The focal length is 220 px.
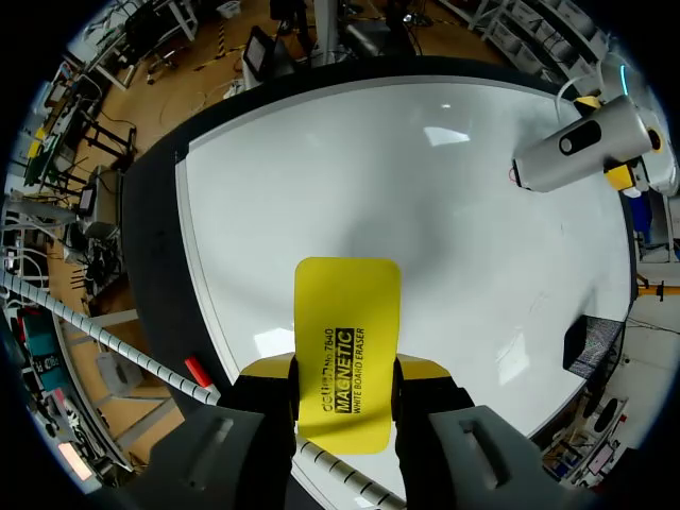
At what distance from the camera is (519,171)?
7.82 inches

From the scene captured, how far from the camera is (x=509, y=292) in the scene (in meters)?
0.196

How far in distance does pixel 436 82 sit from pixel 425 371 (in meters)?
0.311

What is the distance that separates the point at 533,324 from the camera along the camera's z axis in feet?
0.640

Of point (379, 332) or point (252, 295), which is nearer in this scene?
point (379, 332)

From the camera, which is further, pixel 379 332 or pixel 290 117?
pixel 290 117

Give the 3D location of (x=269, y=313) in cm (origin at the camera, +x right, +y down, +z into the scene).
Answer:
(-7.0, 4.9, 19.2)

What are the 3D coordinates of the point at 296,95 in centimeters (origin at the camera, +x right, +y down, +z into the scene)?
(-5.5, -18.6, 19.9)

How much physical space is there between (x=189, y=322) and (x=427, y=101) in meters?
0.365

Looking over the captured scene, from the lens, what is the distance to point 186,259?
7.62 inches

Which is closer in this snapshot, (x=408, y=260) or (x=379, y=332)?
(x=379, y=332)

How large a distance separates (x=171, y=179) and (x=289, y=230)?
0.173 meters

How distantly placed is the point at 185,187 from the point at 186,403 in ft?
0.891

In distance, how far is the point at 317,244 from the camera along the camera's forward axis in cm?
19.5

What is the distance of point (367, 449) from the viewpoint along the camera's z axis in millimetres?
83

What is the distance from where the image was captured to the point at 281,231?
19.5 cm

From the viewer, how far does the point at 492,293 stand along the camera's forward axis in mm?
196

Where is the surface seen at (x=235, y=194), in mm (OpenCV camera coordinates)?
(-108, -64, 195)

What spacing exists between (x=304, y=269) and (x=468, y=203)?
18.6 centimetres

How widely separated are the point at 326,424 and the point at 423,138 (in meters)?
0.250

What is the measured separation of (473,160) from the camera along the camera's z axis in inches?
7.85
